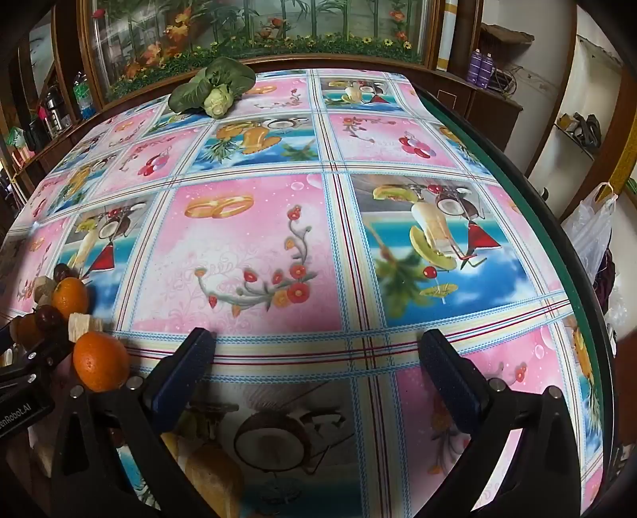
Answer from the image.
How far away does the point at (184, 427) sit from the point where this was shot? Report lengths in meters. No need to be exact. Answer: 0.08
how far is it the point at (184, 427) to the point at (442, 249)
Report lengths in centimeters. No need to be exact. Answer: 18
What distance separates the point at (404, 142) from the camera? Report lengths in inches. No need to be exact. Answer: 9
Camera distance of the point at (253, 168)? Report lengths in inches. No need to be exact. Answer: 8
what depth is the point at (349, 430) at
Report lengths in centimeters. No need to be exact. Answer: 9
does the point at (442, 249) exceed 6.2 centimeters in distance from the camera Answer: yes
